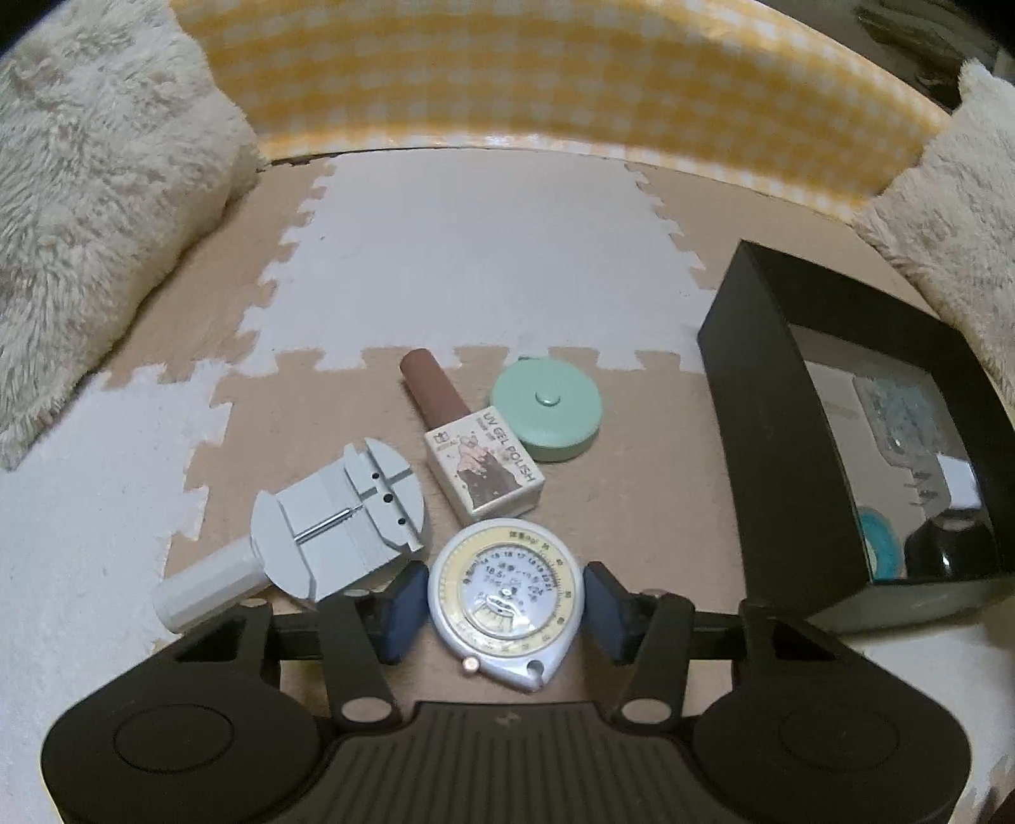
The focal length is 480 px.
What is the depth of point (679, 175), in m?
0.396
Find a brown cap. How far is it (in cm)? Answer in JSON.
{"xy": [435, 393], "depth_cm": 19.3}
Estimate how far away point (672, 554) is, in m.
0.180
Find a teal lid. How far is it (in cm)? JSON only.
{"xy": [551, 404], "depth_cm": 19.8}
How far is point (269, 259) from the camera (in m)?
0.267
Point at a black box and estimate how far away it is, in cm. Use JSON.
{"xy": [801, 539], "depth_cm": 14.0}
